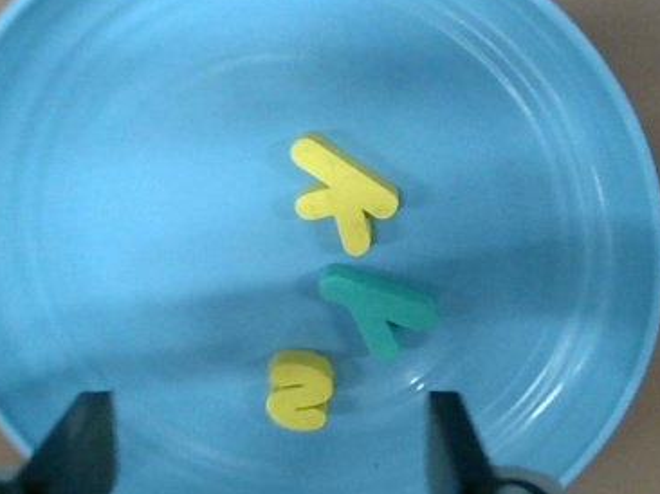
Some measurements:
In the wrist camera's image, what's the vertical gap between the blue plate at (121, 247) and the gripper's pointing direction?
Up: 0.031 m.

Must the jaws be moved left so they line up with the blue plate at (121, 247)? Answer yes or no.
Yes.

how far do I still have to push forward to be even with the blue plate at (121, 247)
Roughly 0.045 m.

